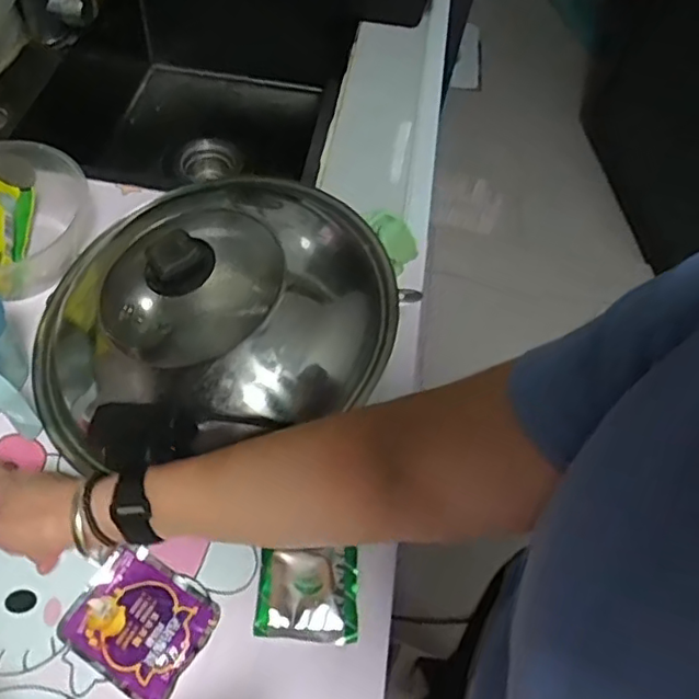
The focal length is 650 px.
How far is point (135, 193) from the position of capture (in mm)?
676

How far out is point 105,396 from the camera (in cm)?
53.1

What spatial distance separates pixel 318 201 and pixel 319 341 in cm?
13.7

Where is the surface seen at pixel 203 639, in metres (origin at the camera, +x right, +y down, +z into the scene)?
(-0.104, 0.199, 0.473)

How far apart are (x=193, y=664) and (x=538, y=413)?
31.3cm

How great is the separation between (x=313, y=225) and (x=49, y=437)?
28.9cm

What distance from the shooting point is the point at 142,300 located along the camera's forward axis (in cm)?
56.0

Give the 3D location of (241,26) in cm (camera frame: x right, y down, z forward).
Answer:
(-16.8, -50.3, 95.2)

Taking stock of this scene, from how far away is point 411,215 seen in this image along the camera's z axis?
75.2cm

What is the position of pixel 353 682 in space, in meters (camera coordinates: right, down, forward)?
(0.000, 0.221, 0.475)

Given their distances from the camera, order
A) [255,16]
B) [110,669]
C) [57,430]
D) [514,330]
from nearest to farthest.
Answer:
1. [110,669]
2. [57,430]
3. [255,16]
4. [514,330]

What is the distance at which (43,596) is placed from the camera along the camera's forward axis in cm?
47.5

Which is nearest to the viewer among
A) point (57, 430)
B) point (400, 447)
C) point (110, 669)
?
point (400, 447)

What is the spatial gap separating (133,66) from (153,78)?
54mm

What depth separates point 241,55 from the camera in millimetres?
998

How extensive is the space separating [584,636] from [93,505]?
0.301 m

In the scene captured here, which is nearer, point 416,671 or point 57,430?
point 57,430

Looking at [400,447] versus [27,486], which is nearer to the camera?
[400,447]

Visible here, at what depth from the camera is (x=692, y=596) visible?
0.224 metres

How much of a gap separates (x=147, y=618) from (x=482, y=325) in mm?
794

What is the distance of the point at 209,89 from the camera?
3.375 ft

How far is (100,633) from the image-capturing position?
1.517 feet
